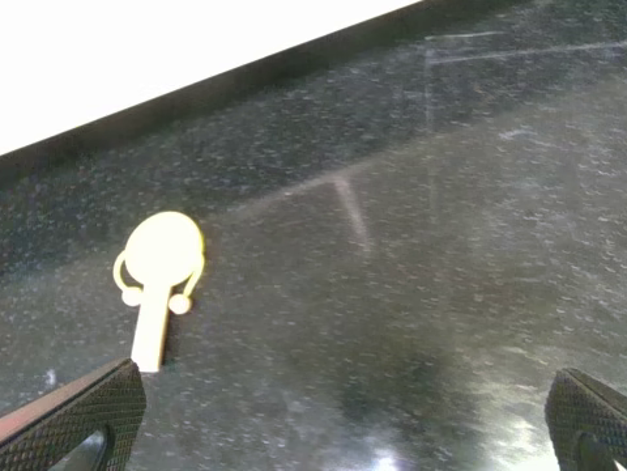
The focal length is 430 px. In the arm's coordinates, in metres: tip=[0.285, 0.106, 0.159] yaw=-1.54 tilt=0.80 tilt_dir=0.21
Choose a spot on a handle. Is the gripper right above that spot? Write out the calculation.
Handle: at (150, 343)
Where the gripper would land: (393, 369)
Offset right in the image ≈ -0.145 m
Offset up in the image ≈ 0.010 m
Image right, in the arm's axes = (cos(yaw), sin(yaw)) = (cos(-1.54), sin(-1.54)) = (0.031, -1.000)
Image up, in the arm's axes = (-sin(yaw), cos(yaw)) = (1.000, 0.031)
Move = offset right × image right + offset up × image up = -0.145 × (0.031, -1.000) + 0.010 × (1.000, 0.031) = (0.006, 0.145) m
New position = tip + move = (0.285, 0.106) + (0.006, 0.145) = (0.291, 0.251) m
Length of the move = √(0.006² + 0.145²) = 0.145 m
Lined up (within 0.02 m)? 0.145 ≥ 0.02, so no
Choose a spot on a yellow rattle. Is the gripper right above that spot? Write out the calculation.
Yellow rattle: at (160, 278)
Where the gripper would land: (393, 369)
Offset right in the image ≈ -0.147 m
Offset up in the image ≈ 0.052 m
Image right, in the arm's axes = (cos(yaw), sin(yaw)) = (cos(-1.54), sin(-1.54)) = (0.031, -1.000)
Image up, in the arm's axes = (-sin(yaw), cos(yaw)) = (1.000, 0.031)
Move = offset right × image right + offset up × image up = -0.147 × (0.031, -1.000) + 0.052 × (1.000, 0.031) = (0.047, 0.149) m
New position = tip + move = (0.285, 0.106) + (0.047, 0.149) = (0.332, 0.255) m
Length of the move = √(0.047² + 0.149²) = 0.156 m
Lined up (within 0.02 m)? 0.156 ≥ 0.02, so no
